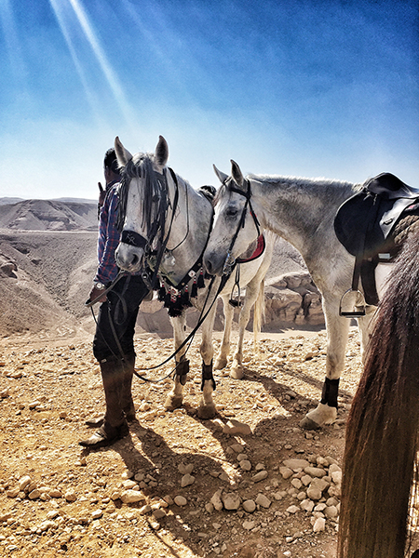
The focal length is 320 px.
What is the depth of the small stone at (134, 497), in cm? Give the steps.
Opposite edges: (120, 499), (144, 495)
True size ≈ 14.7 cm
Size in pixels = √((144 − 120)² + (499 − 495)²) = 24 px
Distance = focal length × true size ÷ size in pixels = 320 × 14.7 ÷ 24 = 196.0 cm
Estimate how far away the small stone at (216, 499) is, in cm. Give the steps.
Opposite edges: (218, 489), (219, 510)
True size ≈ 12.7 cm
Size in pixels = √((219 − 218)² + (510 − 489)²) = 21 px
Distance = focal length × true size ÷ size in pixels = 320 × 12.7 ÷ 21 = 193.5 cm
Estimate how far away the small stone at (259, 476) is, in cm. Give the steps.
Opposite edges: (252, 480), (267, 471)
True size ≈ 11.9 cm
Size in pixels = √((267 − 252)² + (480 − 471)²) = 17 px
Distance = focal length × true size ÷ size in pixels = 320 × 11.9 ÷ 17 = 224.0 cm
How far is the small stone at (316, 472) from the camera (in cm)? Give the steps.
Opposite edges: (304, 470), (325, 474)
True size ≈ 14.4 cm
Size in pixels = √((325 − 304)² + (474 − 470)²) = 21 px
Distance = focal length × true size ÷ size in pixels = 320 × 14.4 ÷ 21 = 219.4 cm
